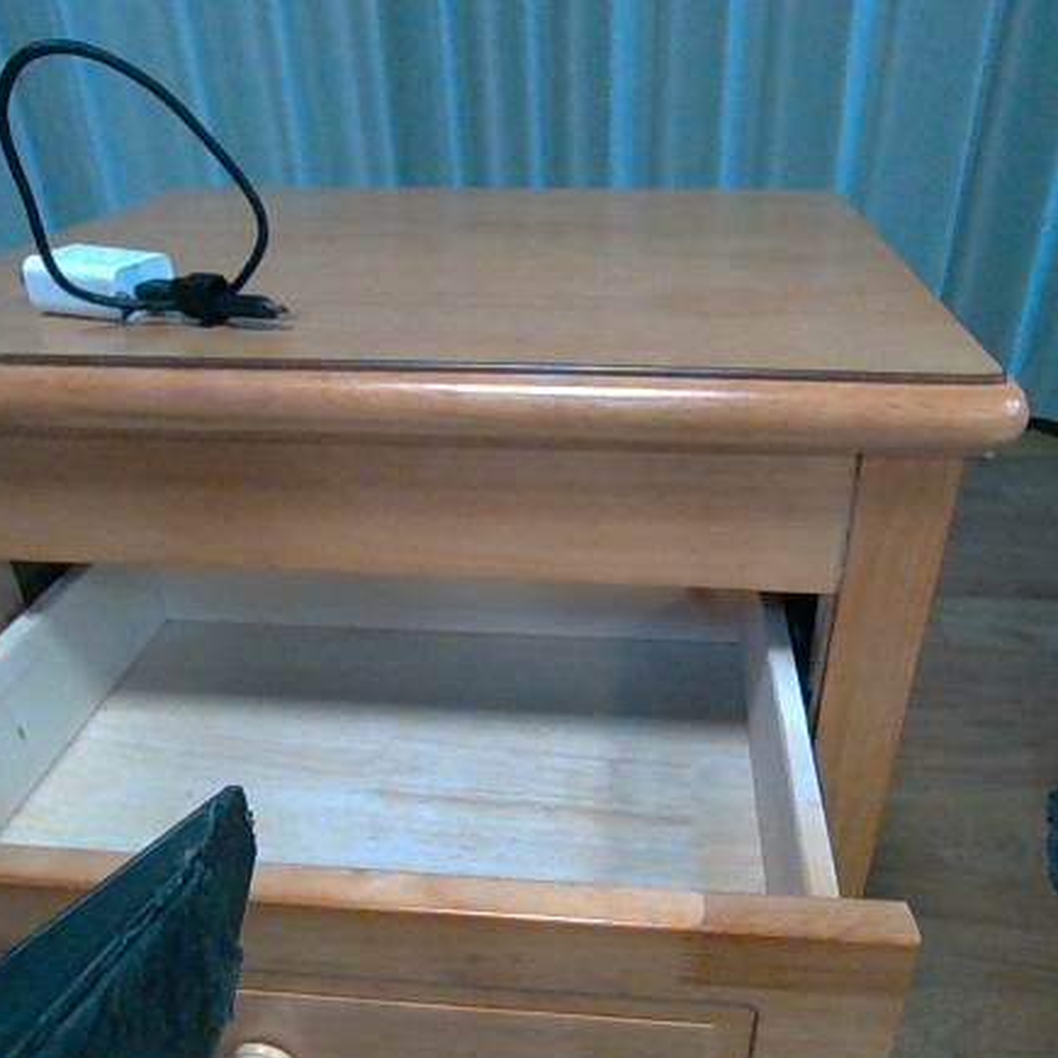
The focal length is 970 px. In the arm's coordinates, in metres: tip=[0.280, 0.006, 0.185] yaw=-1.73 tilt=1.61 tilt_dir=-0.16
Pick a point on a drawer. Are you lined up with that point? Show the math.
Drawer: pixel (550, 935)
Spot straight below the gripper: below the image
Error right in the image ≈ -0.014 m
Error up in the image ≈ 0.107 m
Image right, in the arm's axes = (cos(yaw), sin(yaw)) = (cos(-1.73), sin(-1.73)) = (-0.159, -0.987)
Image up, in the arm's axes = (-sin(yaw), cos(yaw)) = (0.987, -0.159)
Move = error right × image right + error up × image up = -0.014 × (-0.159, -0.987) + 0.107 × (0.987, -0.159) = (0.108, -0.003) m
New position = tip + move = (0.280, 0.006) + (0.108, -0.003) = (0.388, 0.003) m
Length of the move = √(0.108² + (-0.003)²) = 0.108 m
Lined up (within 0.02 m)? 0.108 ≥ 0.02, so no
